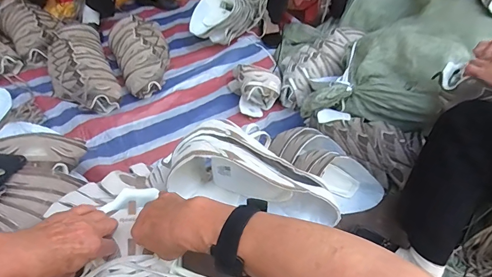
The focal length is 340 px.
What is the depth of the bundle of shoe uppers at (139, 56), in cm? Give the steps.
Edge pixels: (126, 17), (157, 91)
Actual size ≈ 32.2 cm
Size in the image = √((157 − 126)² + (91 − 17)²) = 80 px
Distance = focal length × actual size / size in the image = 340 × 32.2 / 80 = 136.9 cm
